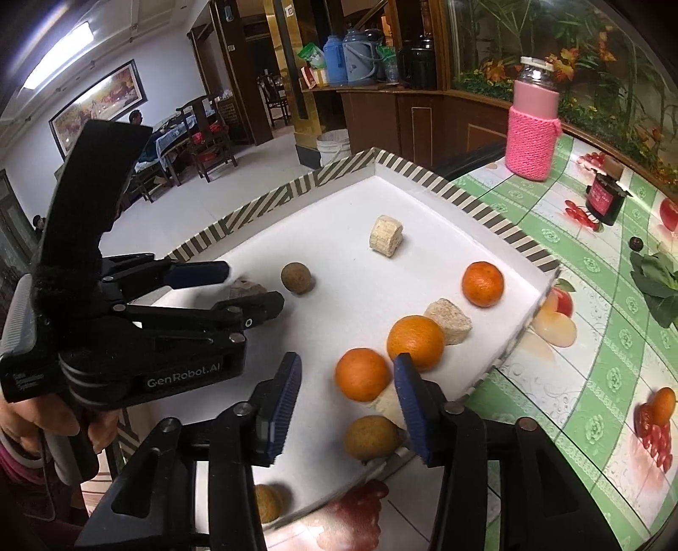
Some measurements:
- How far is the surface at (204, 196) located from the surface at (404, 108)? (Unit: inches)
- 83.0 in.
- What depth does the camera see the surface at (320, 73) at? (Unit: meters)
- 1.245 m.
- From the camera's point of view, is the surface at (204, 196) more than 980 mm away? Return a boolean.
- True
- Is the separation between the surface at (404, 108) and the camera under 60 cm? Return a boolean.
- False
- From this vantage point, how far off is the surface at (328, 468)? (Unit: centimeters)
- 12.2 cm.
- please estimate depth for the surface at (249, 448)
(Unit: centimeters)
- 6.4 cm.
